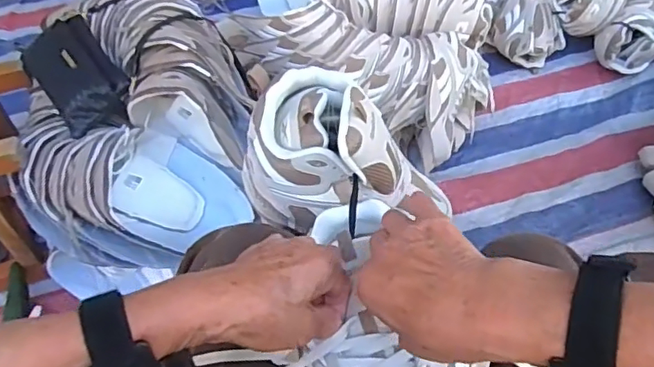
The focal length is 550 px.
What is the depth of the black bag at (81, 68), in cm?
88.8
